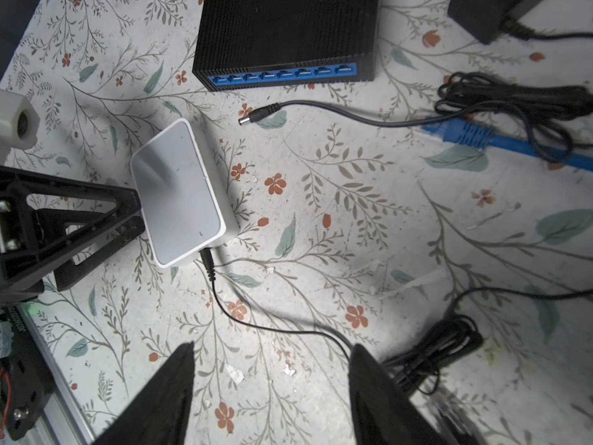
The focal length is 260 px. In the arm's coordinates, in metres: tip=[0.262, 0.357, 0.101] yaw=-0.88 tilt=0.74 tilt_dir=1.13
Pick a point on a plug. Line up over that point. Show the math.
Plug: at (207, 256)
Going straight down, the gripper lands at: (315, 313)
Gap right in the picture ≈ -0.080 m
Gap up in the picture ≈ 0.038 m
Picture right, in the arm's axes = (cos(yaw), sin(yaw)) = (cos(-0.88), sin(-0.88)) = (0.637, -0.771)
Picture up, in the arm's axes = (-sin(yaw), cos(yaw)) = (0.771, 0.637)
Move = gap right · picture right + gap up · picture up = -0.080 · (0.637, -0.771) + 0.038 · (0.771, 0.637) = (-0.022, 0.086) m
New position = tip + move = (0.262, 0.357) + (-0.022, 0.086) = (0.240, 0.443) m
Distance to move = √((-0.022)² + 0.086²) = 0.089 m
Lined up before moving (within 0.02 m)? 0.089 ≥ 0.02, so no
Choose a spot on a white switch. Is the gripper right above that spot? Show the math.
White switch: at (180, 195)
Going straight down, the gripper lands at: (315, 313)
Gap right in the picture ≈ -0.103 m
Gap up in the picture ≈ 0.083 m
Picture right, in the arm's axes = (cos(yaw), sin(yaw)) = (cos(-0.88), sin(-0.88)) = (0.637, -0.771)
Picture up, in the arm's axes = (-sin(yaw), cos(yaw)) = (0.771, 0.637)
Move = gap right · picture right + gap up · picture up = -0.103 · (0.637, -0.771) + 0.083 · (0.771, 0.637) = (-0.002, 0.132) m
New position = tip + move = (0.262, 0.357) + (-0.002, 0.132) = (0.260, 0.489) m
Distance to move = √((-0.002)² + 0.132²) = 0.132 m
Lined up (within 0.02 m)? 0.132 ≥ 0.02, so no
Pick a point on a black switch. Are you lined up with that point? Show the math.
Black switch: at (287, 32)
Going straight down, the gripper lands at: (315, 313)
Gap right in the picture ≈ -0.008 m
Gap up in the picture ≈ 0.184 m
Picture right, in the arm's axes = (cos(yaw), sin(yaw)) = (cos(-0.88), sin(-0.88)) = (0.637, -0.771)
Picture up, in the arm's axes = (-sin(yaw), cos(yaw)) = (0.771, 0.637)
Move = gap right · picture right + gap up · picture up = -0.008 · (0.637, -0.771) + 0.184 · (0.771, 0.637) = (0.137, 0.123) m
New position = tip + move = (0.262, 0.357) + (0.137, 0.123) = (0.399, 0.480) m
Distance to move = √(0.137² + 0.123²) = 0.184 m
Lined up (within 0.02 m)? 0.184 ≥ 0.02, so no
